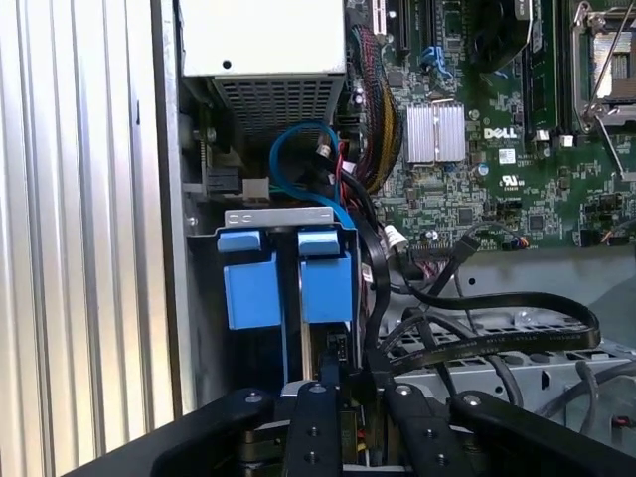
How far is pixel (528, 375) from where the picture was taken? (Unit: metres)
Approximately 0.229 metres
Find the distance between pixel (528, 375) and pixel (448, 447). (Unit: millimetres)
Approximately 176 millimetres
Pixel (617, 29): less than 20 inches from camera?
Yes
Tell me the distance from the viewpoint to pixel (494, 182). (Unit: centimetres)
Approximately 30.4 centimetres
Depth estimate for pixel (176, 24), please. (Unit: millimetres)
Approximately 145 millimetres
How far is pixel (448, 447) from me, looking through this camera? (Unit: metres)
Approximately 0.084 metres
